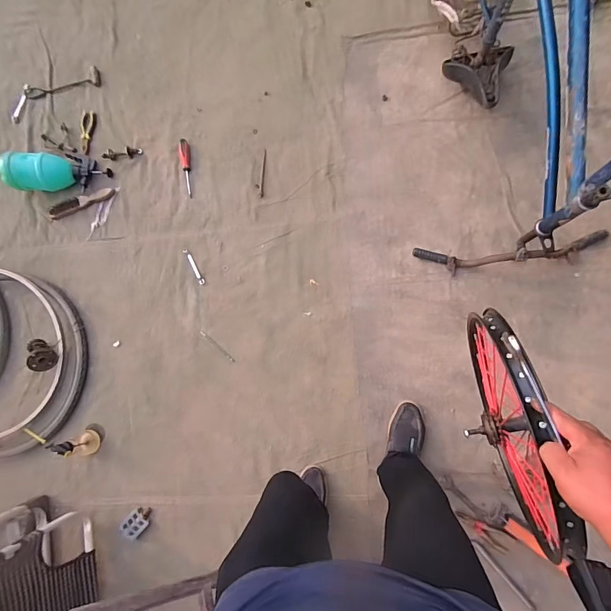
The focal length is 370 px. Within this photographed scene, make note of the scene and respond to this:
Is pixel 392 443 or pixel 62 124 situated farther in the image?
pixel 62 124

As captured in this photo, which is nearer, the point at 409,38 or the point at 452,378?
the point at 452,378

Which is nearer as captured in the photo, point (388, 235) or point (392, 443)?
point (392, 443)

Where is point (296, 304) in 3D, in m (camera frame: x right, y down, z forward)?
(-0.028, 0.005, 1.218)

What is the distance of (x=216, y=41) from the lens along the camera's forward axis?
1332mm

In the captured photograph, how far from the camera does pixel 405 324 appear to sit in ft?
3.86

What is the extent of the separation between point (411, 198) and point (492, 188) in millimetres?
254

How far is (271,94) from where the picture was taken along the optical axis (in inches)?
51.90

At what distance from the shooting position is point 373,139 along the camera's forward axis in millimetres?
1295

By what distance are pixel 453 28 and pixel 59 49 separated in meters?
1.31

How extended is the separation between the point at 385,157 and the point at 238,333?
0.73m

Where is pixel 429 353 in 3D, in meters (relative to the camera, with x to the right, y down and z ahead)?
(0.387, 0.154, 1.152)

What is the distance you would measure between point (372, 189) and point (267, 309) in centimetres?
51.9

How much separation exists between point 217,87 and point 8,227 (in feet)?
2.88

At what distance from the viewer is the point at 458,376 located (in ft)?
3.71

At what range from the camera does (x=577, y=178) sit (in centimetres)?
78.5

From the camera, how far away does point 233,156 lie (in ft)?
4.27

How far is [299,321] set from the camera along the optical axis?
3.977ft

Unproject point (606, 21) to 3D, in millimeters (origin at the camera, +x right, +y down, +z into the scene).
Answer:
(949, -887, 1225)

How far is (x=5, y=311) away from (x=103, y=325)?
35.5 cm

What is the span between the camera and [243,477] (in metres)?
1.16
